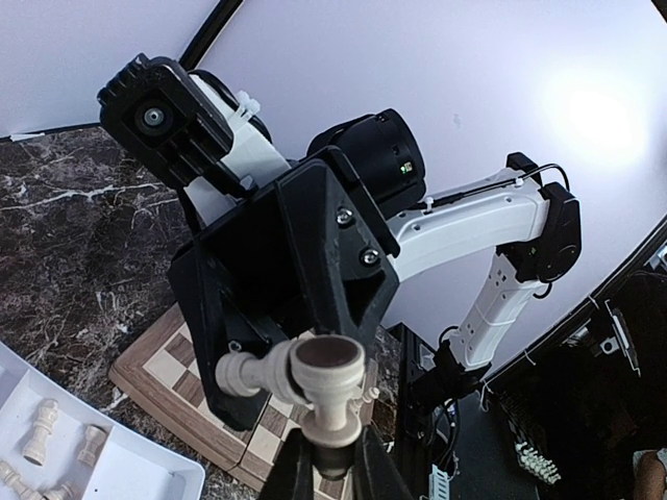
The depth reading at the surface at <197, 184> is 16.2 cm.
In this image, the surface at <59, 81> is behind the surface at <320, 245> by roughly 28.4 cm.
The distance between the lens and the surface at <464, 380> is 50.1 cm.
